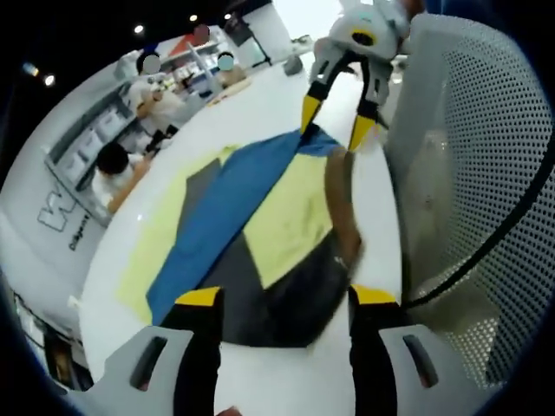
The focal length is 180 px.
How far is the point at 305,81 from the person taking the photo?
1.746 ft

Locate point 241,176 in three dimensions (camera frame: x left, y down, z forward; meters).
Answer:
(0.061, -0.051, 0.272)

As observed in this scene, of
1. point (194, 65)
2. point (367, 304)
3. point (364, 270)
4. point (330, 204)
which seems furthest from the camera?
point (194, 65)

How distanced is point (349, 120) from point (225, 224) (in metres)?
0.247

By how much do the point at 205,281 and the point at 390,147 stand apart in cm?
26.7

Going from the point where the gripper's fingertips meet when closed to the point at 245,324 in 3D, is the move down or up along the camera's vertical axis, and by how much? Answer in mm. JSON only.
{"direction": "down", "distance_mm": 46}

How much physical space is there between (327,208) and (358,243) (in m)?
0.050

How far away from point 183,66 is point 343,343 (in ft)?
12.356

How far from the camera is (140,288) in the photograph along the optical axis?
224 mm

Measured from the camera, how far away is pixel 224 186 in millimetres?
276

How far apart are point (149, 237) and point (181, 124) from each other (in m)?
1.337

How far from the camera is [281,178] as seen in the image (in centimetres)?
23.1

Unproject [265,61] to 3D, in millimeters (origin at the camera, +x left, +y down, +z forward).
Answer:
(194, -1770, 1660)

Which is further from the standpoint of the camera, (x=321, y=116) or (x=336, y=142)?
(x=321, y=116)

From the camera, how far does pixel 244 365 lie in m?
0.111

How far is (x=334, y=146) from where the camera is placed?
0.726 feet

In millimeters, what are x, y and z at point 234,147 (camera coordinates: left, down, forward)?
(97, -127, 352)

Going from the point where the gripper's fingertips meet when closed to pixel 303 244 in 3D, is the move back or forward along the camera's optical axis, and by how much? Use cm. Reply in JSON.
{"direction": "forward", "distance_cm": 3.7}

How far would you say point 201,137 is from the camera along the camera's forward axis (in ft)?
1.947

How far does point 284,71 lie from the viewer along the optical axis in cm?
68.4

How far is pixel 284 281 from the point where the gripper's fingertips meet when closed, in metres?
0.024

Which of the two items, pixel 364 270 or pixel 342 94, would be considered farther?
pixel 342 94

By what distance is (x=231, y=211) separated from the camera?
23.1 centimetres

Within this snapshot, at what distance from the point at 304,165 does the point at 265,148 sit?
0.092 metres

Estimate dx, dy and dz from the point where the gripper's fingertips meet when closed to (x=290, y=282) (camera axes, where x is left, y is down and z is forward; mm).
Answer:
(-10, 9, 19)

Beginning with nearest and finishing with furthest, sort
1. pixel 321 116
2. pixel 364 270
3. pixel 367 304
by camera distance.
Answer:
pixel 367 304
pixel 364 270
pixel 321 116
